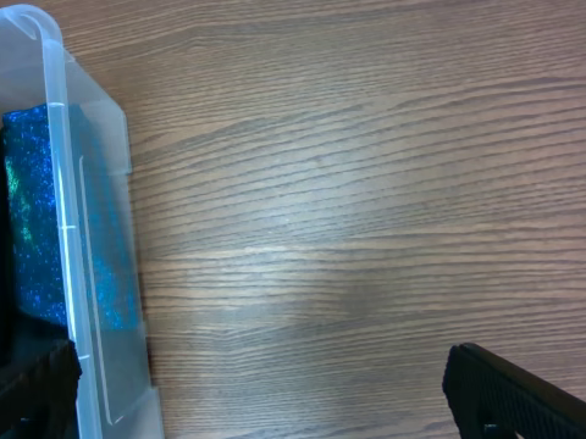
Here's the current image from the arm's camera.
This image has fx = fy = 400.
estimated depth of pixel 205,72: 38cm
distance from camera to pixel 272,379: 36cm
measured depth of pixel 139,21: 39cm
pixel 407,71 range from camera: 37cm
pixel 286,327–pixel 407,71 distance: 26cm
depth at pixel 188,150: 37cm
